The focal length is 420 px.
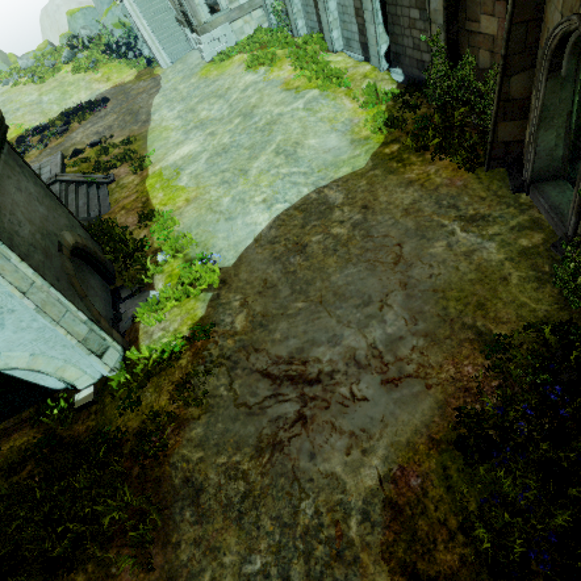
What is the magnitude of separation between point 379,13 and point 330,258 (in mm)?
9707

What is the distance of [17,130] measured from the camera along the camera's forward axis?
88.8 feet

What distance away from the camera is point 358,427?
24.7 feet

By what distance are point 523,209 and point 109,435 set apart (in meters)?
10.1

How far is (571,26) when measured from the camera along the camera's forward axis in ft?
21.0

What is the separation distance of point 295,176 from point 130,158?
9356mm

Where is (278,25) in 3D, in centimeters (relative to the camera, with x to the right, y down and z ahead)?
(-71, -1508, 2266)

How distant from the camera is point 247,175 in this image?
13.3 m

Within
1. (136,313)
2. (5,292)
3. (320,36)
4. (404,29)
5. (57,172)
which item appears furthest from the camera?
(320,36)

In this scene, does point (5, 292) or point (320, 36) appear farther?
point (320, 36)

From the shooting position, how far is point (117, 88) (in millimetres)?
26542

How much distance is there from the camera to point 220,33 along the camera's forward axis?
22.3m

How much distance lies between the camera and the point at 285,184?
12330 mm

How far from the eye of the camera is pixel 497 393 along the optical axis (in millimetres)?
6956

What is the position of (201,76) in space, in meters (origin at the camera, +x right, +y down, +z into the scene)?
(-4.94, -11.91, 22.34)

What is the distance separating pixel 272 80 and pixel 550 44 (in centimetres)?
1279

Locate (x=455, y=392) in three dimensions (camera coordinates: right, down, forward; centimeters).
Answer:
(279, 169, 735)

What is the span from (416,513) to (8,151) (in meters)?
11.3

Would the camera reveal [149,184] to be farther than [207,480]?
Yes

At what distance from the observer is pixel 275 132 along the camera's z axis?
14520mm

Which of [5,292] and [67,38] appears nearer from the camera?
[5,292]

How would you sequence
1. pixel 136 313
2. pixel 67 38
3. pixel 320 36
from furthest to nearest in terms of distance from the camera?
pixel 67 38, pixel 320 36, pixel 136 313

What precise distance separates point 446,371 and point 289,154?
8723mm
